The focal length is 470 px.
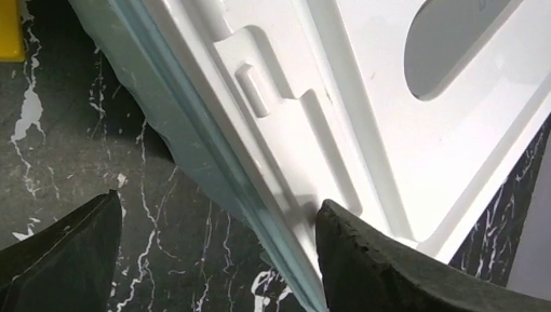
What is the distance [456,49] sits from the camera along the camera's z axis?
18.9 centimetres

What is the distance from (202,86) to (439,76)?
0.105 meters

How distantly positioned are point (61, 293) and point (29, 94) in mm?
172

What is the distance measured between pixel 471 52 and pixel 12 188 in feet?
0.754

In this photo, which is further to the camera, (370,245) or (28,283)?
(370,245)

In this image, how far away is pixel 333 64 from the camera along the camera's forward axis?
14.9 centimetres

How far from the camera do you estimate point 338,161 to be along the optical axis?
151 millimetres

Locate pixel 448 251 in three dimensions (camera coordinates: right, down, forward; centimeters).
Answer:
(7.4, 4.1, 21.1)

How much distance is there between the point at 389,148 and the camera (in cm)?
17.1

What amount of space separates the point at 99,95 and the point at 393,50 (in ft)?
0.545

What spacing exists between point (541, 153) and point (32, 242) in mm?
763

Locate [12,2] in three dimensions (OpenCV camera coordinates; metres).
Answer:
(-0.122, -0.071, 0.203)

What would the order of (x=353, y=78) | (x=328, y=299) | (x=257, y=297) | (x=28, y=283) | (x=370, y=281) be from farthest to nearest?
(x=257, y=297) → (x=353, y=78) → (x=328, y=299) → (x=370, y=281) → (x=28, y=283)

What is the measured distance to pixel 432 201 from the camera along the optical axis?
7.87 inches

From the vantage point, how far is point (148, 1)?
10.4 centimetres

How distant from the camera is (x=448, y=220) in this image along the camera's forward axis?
0.210 meters

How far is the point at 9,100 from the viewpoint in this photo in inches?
8.77

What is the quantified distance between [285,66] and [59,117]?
16.6cm

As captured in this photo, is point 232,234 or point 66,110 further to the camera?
point 232,234

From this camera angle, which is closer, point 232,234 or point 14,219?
point 14,219

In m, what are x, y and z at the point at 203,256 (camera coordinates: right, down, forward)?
(-0.053, 0.073, 0.338)

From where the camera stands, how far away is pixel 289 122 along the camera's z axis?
5.31 inches

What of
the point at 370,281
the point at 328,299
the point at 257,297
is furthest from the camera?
the point at 257,297
